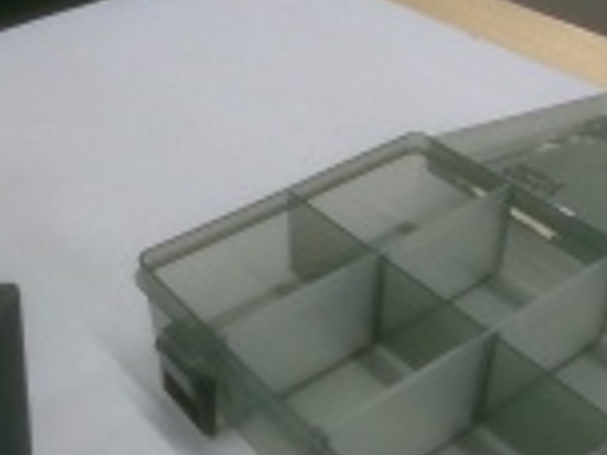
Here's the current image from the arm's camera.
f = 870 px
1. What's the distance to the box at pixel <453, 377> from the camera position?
9.9 inches
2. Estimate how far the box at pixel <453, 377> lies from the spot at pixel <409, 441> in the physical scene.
0.9 inches
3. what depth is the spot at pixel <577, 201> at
14.6 inches
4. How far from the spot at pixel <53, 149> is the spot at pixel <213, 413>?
8.1 inches
